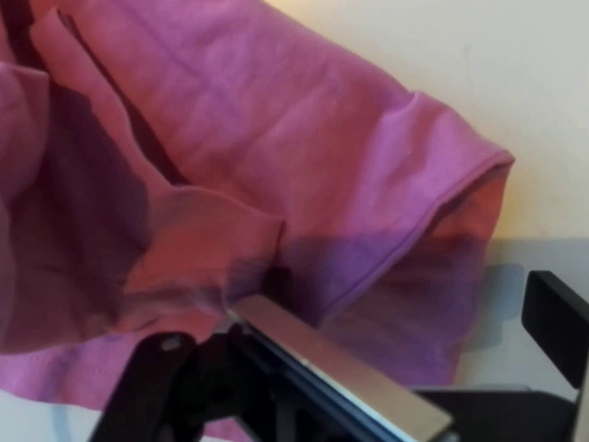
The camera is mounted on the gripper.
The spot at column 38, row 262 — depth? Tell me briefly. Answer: From the lens, the spot at column 38, row 262 is about 0.148 metres away.
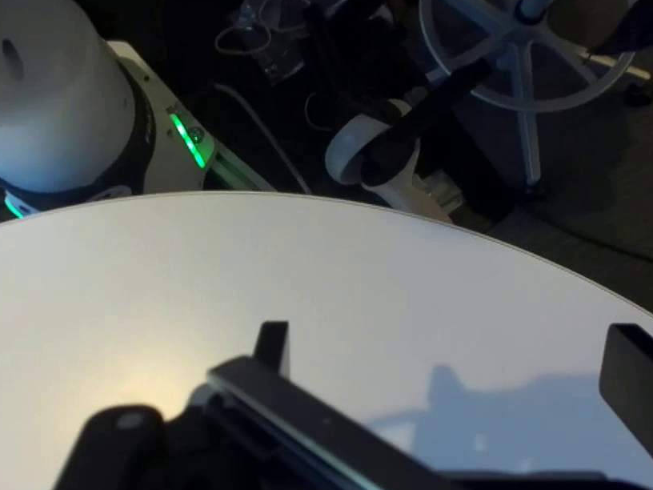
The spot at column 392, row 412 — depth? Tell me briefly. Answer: From the lens, the spot at column 392, row 412 is about 0.326 metres away.
